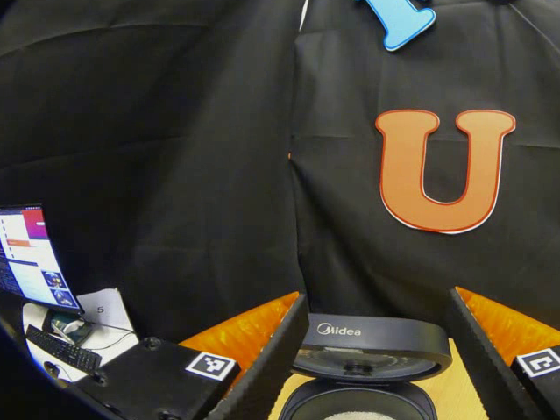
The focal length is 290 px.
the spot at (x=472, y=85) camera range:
40 centimetres
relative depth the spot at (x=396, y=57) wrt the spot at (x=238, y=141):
-22 centimetres
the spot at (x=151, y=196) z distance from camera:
74 centimetres
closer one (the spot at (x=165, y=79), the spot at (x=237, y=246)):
The spot at (x=165, y=79)
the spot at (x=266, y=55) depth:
73 centimetres
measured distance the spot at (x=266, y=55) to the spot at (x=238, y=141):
31 centimetres
